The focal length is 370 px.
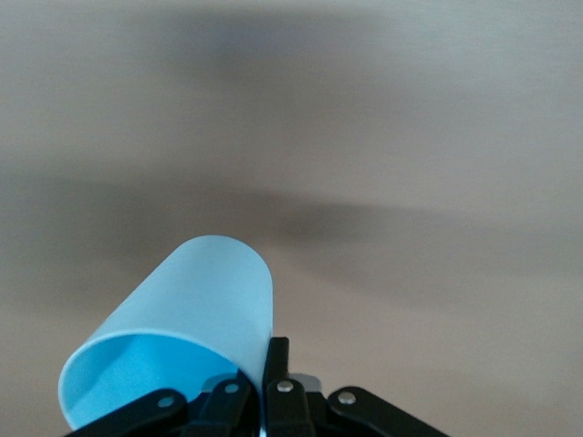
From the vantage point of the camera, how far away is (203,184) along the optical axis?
248 mm

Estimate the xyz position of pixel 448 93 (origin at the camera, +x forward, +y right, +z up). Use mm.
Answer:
(206, 87, 70)

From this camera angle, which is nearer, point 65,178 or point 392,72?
point 392,72

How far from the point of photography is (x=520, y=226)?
0.774 ft

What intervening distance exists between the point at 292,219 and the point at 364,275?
66 millimetres

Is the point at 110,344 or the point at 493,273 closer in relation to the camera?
the point at 110,344

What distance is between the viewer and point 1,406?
1.264ft

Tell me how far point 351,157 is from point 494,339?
180mm

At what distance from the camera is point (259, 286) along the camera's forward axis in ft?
0.536

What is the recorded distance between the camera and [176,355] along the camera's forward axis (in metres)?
0.181

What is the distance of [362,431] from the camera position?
0.319 ft

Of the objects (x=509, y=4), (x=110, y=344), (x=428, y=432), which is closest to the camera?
(x=428, y=432)

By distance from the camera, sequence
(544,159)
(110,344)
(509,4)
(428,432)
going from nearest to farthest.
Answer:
(428,432) < (110,344) < (509,4) < (544,159)

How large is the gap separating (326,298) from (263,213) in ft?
0.266

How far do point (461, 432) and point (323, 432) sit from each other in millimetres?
295

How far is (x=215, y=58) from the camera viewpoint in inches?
8.35

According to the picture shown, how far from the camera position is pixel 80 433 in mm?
96

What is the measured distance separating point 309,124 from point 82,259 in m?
0.204

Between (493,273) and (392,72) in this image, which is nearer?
(392,72)

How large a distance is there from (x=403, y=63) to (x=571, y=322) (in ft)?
0.724

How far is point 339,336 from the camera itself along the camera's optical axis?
0.963 feet

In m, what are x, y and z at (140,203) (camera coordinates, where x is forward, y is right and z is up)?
(0.260, -0.105, 0.011)

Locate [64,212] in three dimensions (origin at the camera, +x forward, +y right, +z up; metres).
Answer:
(0.270, -0.165, 0.004)
